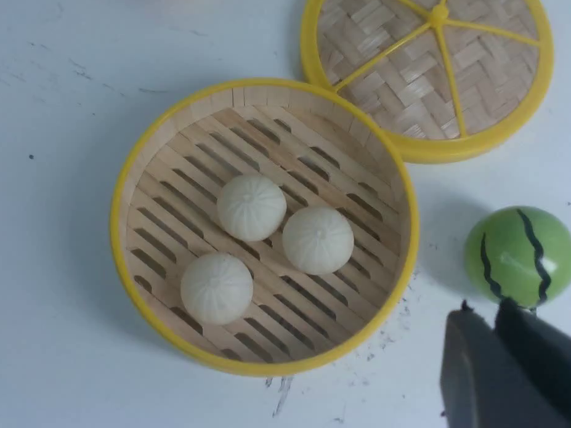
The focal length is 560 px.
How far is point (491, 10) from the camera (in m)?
0.462
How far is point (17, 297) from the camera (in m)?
0.451
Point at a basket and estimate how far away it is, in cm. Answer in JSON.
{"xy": [276, 128], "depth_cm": 45.3}
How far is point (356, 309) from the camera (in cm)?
41.1
